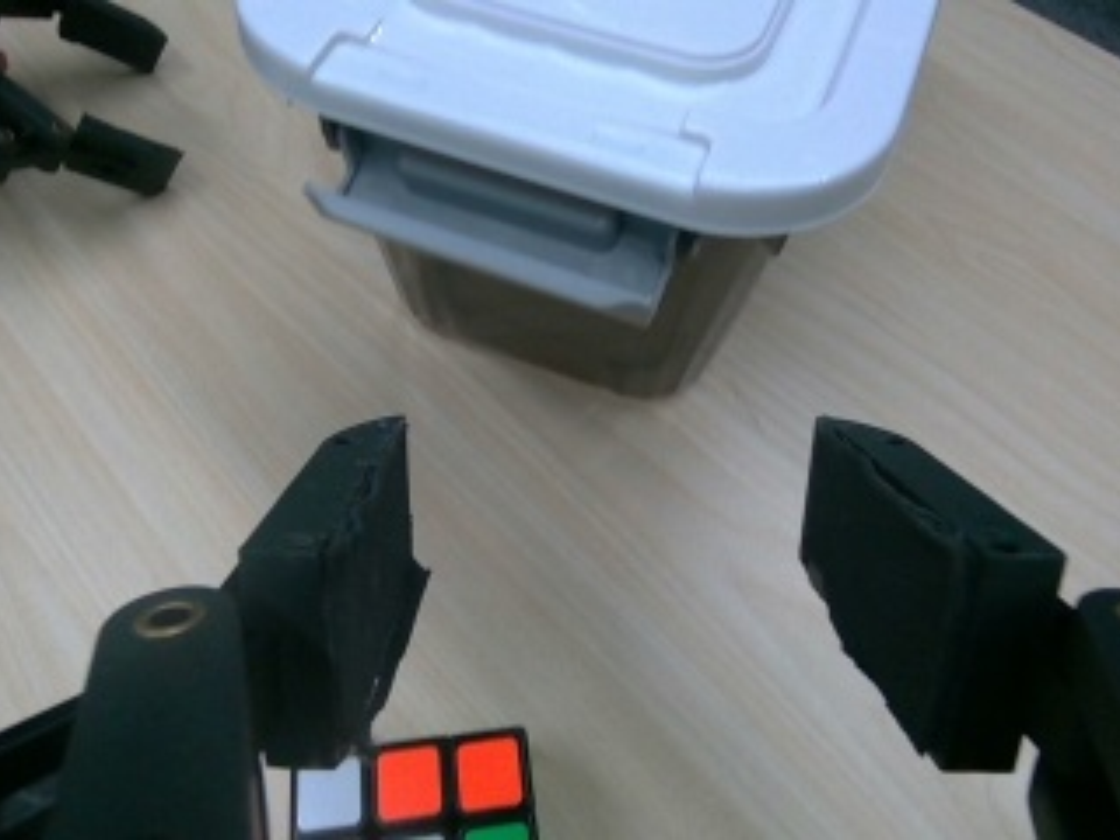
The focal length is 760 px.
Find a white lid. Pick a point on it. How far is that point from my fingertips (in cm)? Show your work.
Where the fingertips would meet: pixel (601, 463), depth ≈ 11.2 cm
White lid: pixel (698, 113), depth ≈ 16.9 cm
Forward = object depth − fingertip depth = 16.9 − 11.2 = 5.7 cm
Right of the fingertips ≈ 2.6 cm
Down from the fingertips ≈ -7.5 cm
Straight-line distance = √(forward² + right² + down²) = √(5.7² + 2.6² + (-7.5)²) = 9.8 cm
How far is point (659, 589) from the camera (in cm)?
25.4
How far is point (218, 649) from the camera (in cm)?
6.1
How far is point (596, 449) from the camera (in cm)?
27.8
